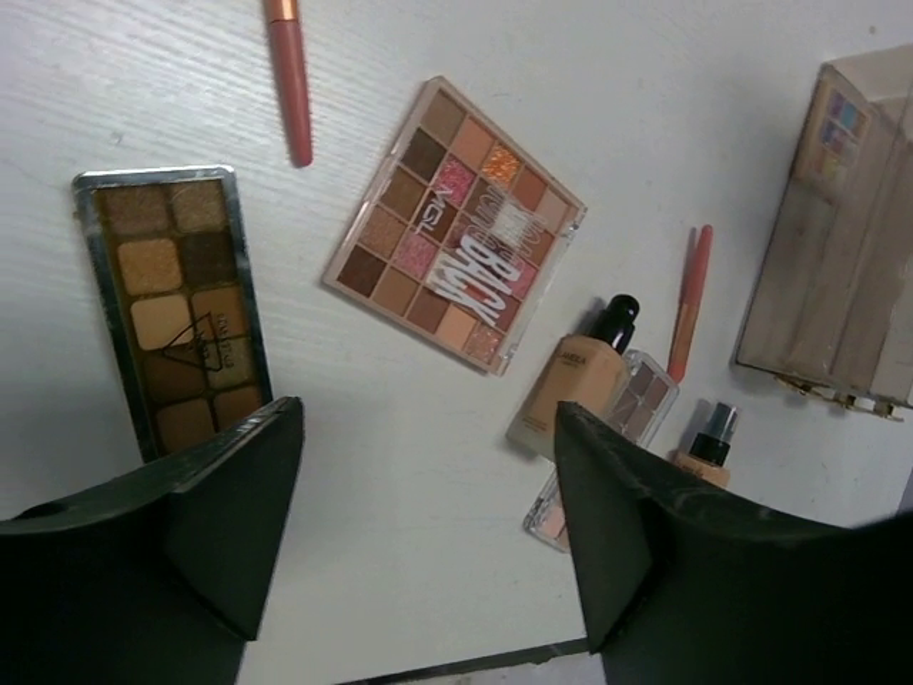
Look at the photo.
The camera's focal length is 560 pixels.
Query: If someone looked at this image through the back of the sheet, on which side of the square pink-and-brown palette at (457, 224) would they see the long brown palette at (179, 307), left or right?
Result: Right
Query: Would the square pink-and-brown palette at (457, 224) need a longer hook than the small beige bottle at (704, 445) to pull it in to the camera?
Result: No
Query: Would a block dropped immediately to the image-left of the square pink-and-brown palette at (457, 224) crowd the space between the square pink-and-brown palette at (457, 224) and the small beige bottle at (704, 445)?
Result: No
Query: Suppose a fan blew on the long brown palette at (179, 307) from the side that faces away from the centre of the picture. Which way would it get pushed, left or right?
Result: Right
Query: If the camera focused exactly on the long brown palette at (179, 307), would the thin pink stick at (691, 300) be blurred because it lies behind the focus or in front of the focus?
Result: Behind the focus
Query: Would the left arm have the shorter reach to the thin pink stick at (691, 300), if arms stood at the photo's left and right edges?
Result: No
